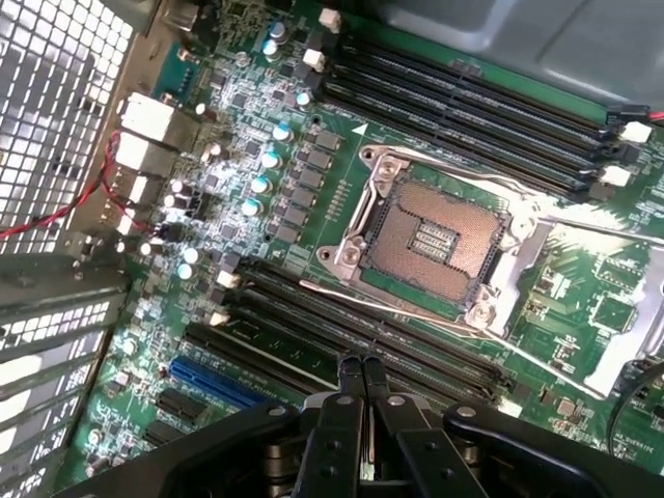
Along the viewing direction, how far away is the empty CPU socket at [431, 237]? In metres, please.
It's about 0.203 metres away.
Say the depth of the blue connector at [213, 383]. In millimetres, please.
I'd estimate 213 millimetres.
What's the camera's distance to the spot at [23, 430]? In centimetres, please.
Depth: 19.5 centimetres.
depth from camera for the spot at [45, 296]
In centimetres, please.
Somewhere near 17.6 centimetres.
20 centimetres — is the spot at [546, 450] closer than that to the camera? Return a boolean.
true
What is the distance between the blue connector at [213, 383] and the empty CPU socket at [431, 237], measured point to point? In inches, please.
About 5.3 inches, straight-line.
